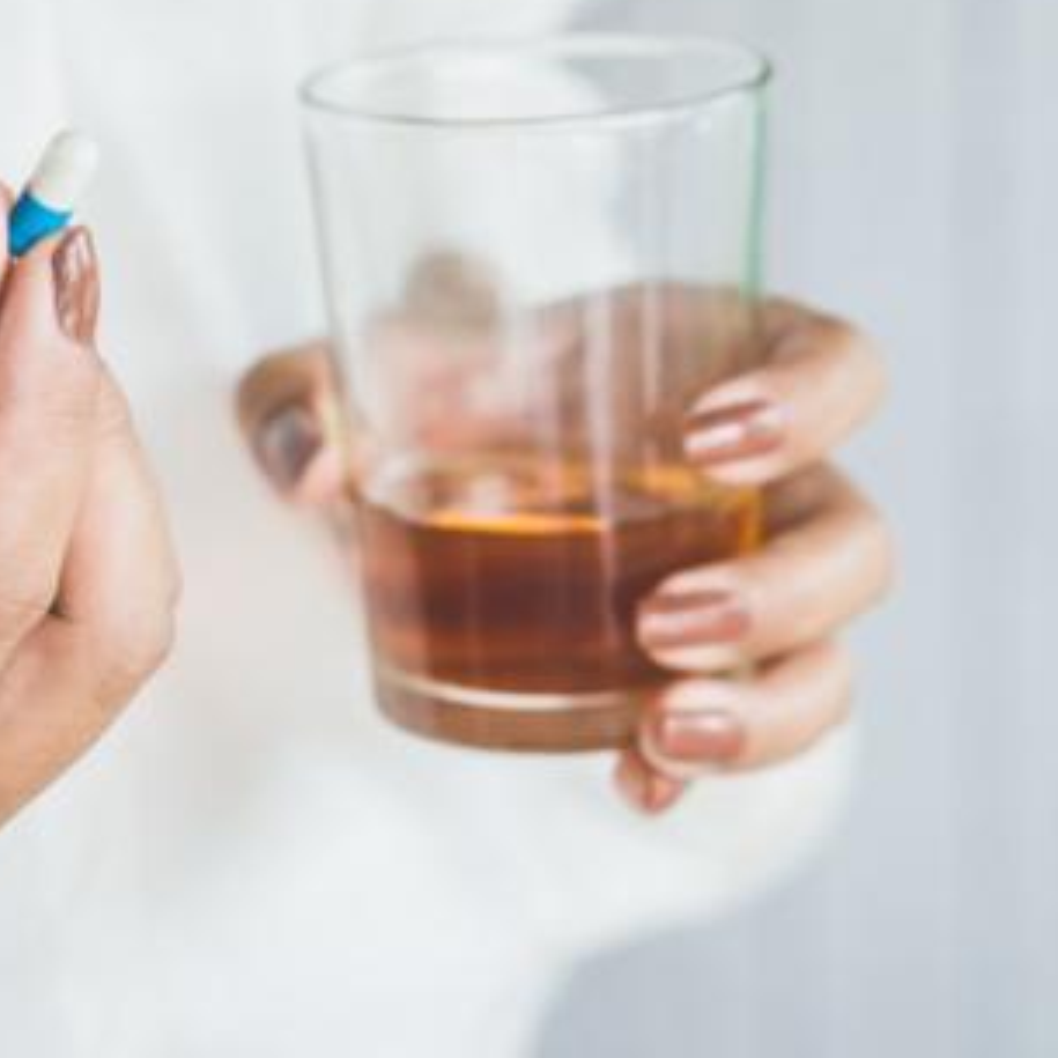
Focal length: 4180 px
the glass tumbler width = 6.3 cm
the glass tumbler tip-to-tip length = 10.8 cm
